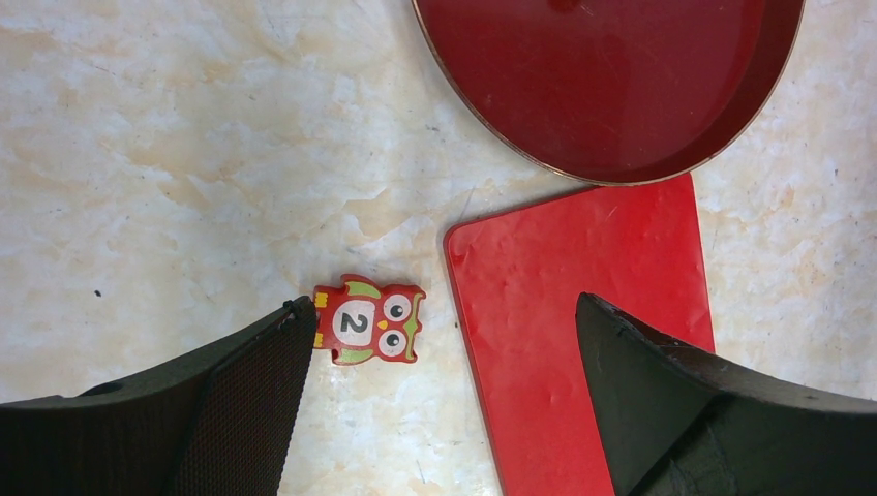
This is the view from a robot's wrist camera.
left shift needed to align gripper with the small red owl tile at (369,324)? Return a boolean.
True
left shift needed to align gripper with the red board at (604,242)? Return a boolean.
False
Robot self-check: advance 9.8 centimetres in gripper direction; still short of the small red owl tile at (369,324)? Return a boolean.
False
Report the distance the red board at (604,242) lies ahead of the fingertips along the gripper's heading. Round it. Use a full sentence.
The forward distance from the fingertips along the approach axis to the red board at (604,242) is 13 centimetres.
